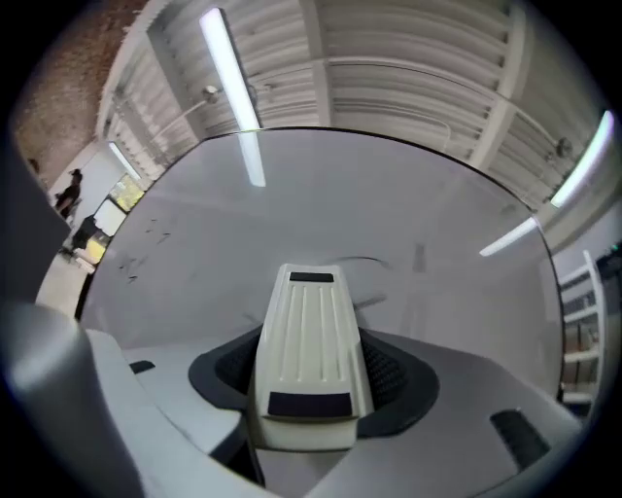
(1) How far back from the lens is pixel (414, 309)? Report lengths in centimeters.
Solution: It's roughly 10.4 cm from the lens.
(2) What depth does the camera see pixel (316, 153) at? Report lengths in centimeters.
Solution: It's 23.6 cm away.
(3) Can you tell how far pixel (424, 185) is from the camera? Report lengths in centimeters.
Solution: Maybe 18.0 cm.
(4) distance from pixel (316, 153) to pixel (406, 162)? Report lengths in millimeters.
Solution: About 163 mm.
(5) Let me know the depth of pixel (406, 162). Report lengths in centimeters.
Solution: The camera is 21.0 cm from pixel (406, 162).
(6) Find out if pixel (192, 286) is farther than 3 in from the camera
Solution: yes
